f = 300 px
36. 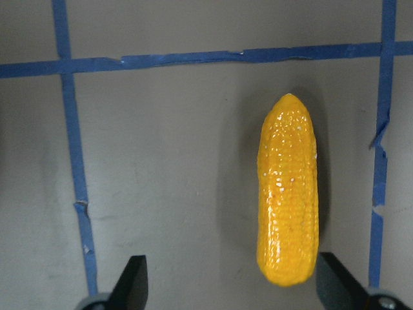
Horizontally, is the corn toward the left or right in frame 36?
right
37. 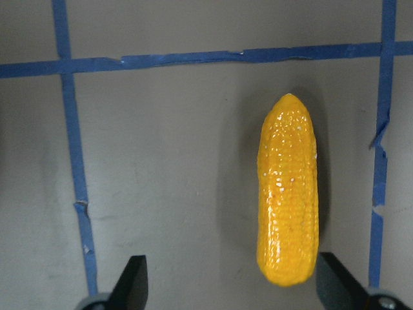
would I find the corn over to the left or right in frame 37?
right
